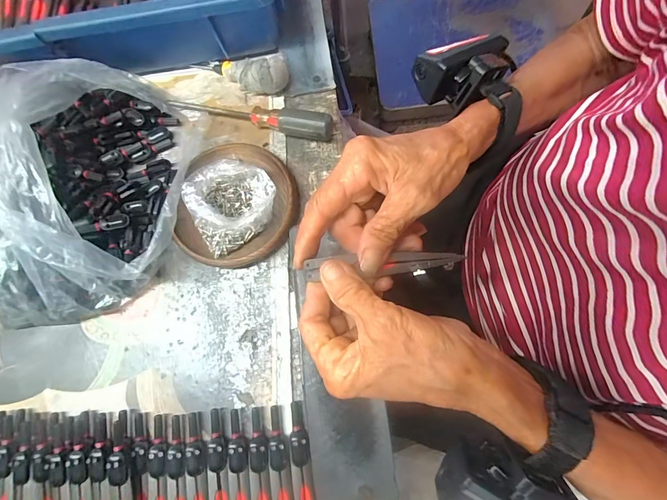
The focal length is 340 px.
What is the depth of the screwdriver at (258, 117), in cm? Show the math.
Opposite edges: (167, 103), (333, 127)
True size across the line of sight ≈ 16.2 cm
Size in pixels = √((333 - 167)² + (127 - 103)²) = 168 px
Depth = focal length · true size / size in pixels = 340 · 16.2 / 168 = 32.8 cm
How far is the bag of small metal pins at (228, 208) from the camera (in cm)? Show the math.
Opposite edges: (193, 225), (271, 179)
True size across the line of sight ≈ 7.9 cm
Size in pixels = √((271 - 193)² + (225 - 179)²) = 91 px
Depth = focal length · true size / size in pixels = 340 · 7.9 / 91 = 29.5 cm
